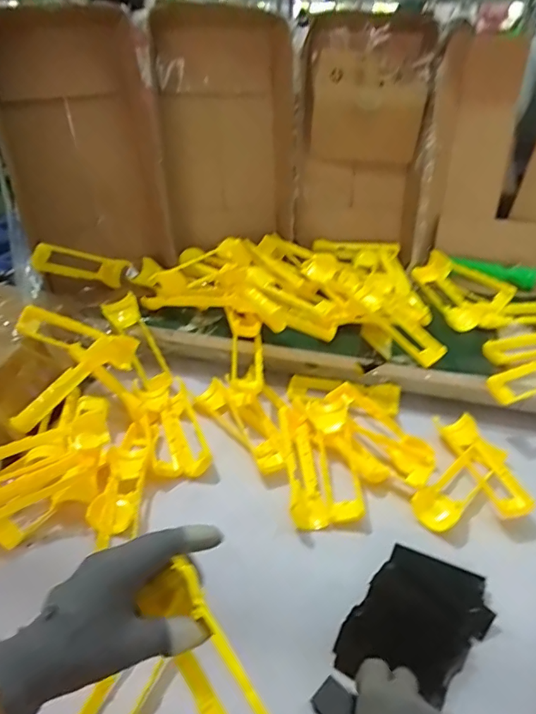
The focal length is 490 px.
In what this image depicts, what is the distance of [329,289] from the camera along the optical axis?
2.676ft

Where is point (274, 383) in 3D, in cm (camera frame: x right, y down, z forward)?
(1.1, 4.5, 81.8)

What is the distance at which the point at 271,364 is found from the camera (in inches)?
29.94

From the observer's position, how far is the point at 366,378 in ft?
2.411

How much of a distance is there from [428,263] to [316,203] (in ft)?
0.822

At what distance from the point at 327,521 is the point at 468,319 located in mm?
418

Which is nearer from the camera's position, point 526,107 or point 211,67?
point 211,67

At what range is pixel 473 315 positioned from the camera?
792 mm

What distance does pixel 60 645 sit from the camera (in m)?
0.311

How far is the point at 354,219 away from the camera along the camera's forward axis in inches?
39.30

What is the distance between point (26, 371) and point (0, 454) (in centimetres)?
12.7

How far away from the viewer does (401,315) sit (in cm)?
75.0

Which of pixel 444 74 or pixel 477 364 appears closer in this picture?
pixel 477 364

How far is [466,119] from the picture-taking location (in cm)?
86.9

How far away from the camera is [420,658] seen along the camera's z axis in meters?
0.437

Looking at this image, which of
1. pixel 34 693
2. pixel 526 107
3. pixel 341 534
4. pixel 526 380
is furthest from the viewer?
pixel 526 107

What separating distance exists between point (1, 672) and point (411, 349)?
0.595 meters

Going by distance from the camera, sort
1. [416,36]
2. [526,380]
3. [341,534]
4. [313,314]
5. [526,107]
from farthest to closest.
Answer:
1. [526,107]
2. [416,36]
3. [313,314]
4. [526,380]
5. [341,534]

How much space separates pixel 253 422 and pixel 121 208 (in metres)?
0.513

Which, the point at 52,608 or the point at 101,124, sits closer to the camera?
the point at 52,608

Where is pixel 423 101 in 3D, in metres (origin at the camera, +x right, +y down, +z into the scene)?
(0.278, -0.456, 0.878)

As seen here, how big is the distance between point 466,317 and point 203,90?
60.3cm

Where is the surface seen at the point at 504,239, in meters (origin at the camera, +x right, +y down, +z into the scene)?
(0.440, -0.219, 0.919)
